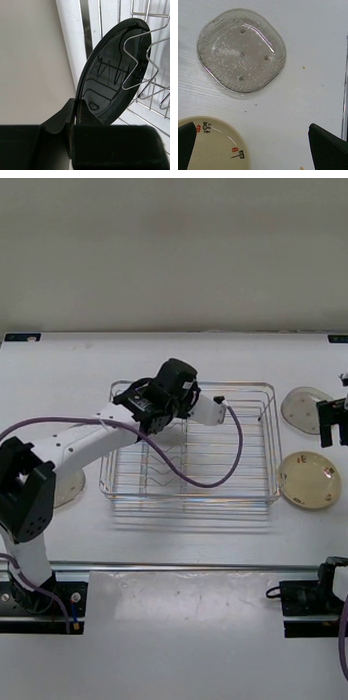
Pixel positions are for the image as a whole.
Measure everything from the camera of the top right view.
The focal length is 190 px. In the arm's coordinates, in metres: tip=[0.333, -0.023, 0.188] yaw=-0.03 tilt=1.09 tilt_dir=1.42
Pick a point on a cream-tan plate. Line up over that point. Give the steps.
Cream-tan plate: at (206, 166)
Going straight down, the gripper lands at: (233, 134)
Error right in the picture ≈ -0.039 m
Error up in the picture ≈ -0.050 m
Picture right, in the arm's axes = (cos(yaw), sin(yaw)) = (cos(-0.03), sin(-0.03)) = (1.000, -0.030)
Picture up, in the arm's axes = (-sin(yaw), cos(yaw)) = (0.030, 1.000)
Move = error right × picture right + error up × picture up = -0.039 × (1.000, -0.030) + (-0.050) × (0.030, 1.000) = (-0.041, -0.049) m
Target = tip + move = (0.333, -0.023) + (-0.041, -0.049) = (0.292, -0.072) m
Distance to move = √((-0.041)² + (-0.049)²) = 0.064 m
Lined up already (within 0.02 m)? 0.064 ≥ 0.02, so no
